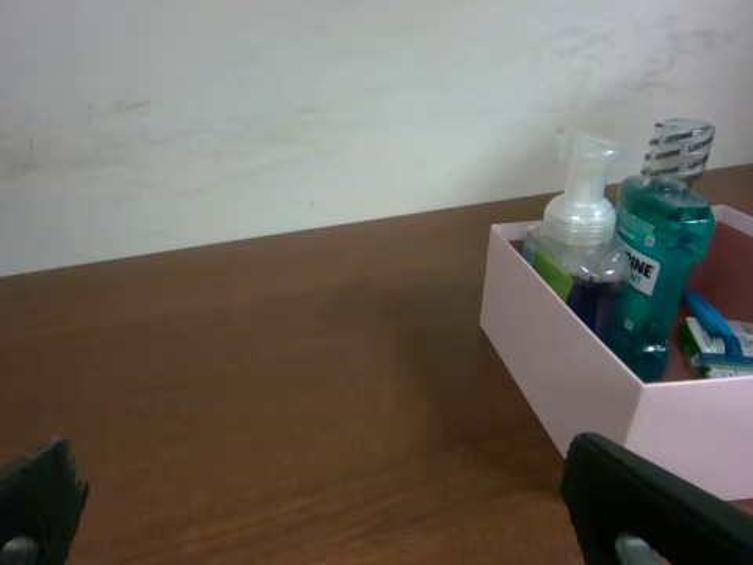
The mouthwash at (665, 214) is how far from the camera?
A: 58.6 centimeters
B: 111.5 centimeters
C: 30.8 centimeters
C
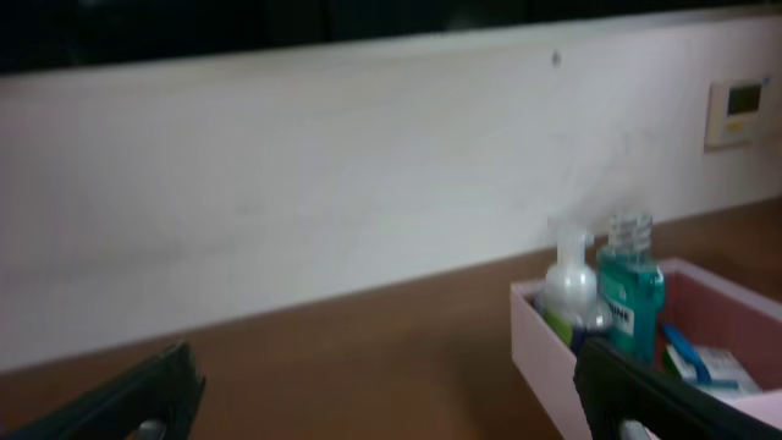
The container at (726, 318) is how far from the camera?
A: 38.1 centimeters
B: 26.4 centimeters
A
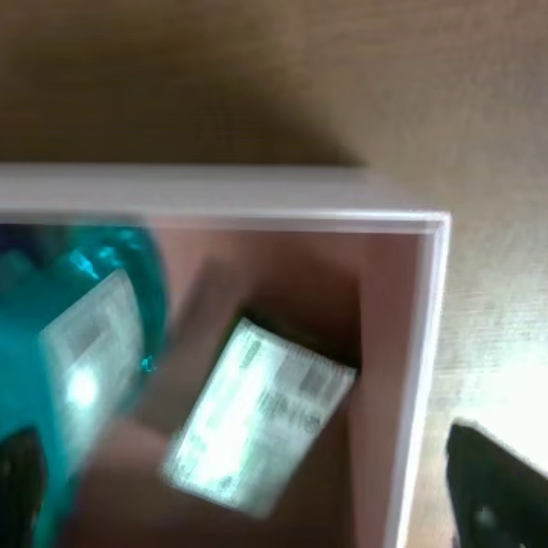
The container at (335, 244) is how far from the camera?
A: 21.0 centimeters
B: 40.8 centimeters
A
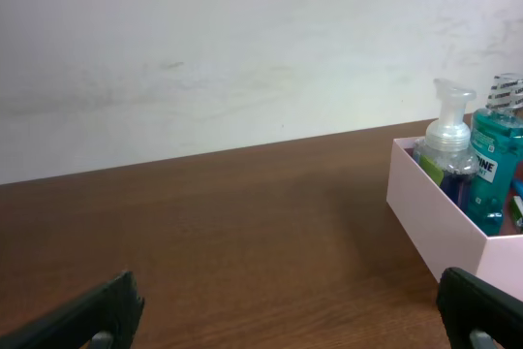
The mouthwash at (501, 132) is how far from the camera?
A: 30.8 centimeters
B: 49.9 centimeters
A
